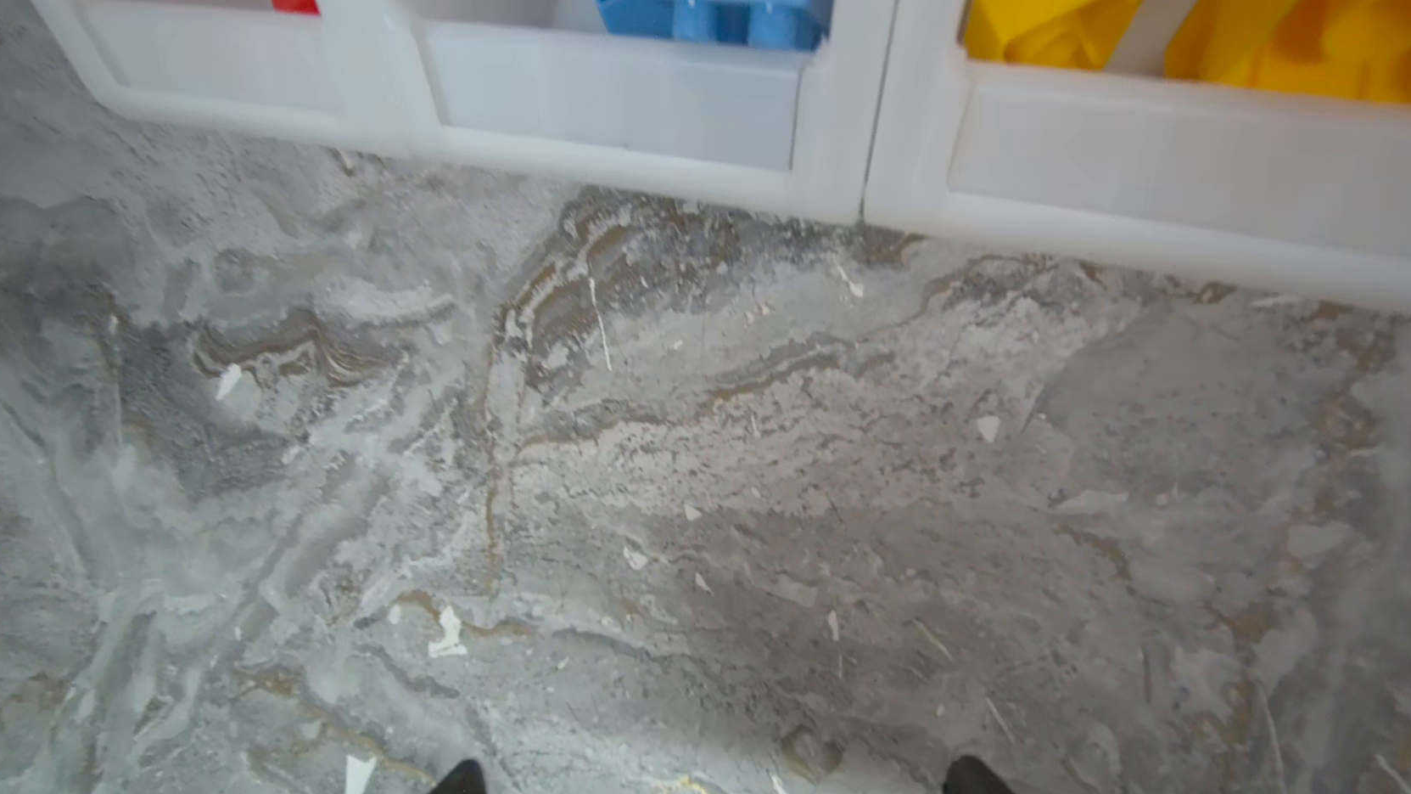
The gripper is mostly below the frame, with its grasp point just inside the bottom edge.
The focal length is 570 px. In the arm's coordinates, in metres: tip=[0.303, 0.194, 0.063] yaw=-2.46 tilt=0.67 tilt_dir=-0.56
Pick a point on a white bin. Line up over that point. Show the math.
White bin: pixel (463, 63)
Spot straight below the gripper: (759, 714)
Gap right in the image ≈ -0.059 m
Gap up in the image ≈ 0.142 m
Image right, in the arm's axes = (cos(yaw), sin(yaw)) = (cos(-2.46), sin(-2.46)) = (-0.777, -0.630)
Image up, in the arm's axes = (-sin(yaw), cos(yaw)) = (0.630, -0.777)
Move = gap right × image right + gap up × image up = -0.059 × (-0.777, -0.630) + 0.142 × (0.630, -0.777) = (0.135, -0.073) m
Goal = tip + move = (0.303, 0.194) + (0.135, -0.073) = (0.438, 0.121) m
Length of the move = √(0.135² + (-0.073)²) = 0.153 m
Lined up before the move (within 0.02 m)? 0.153 ≥ 0.02, so no
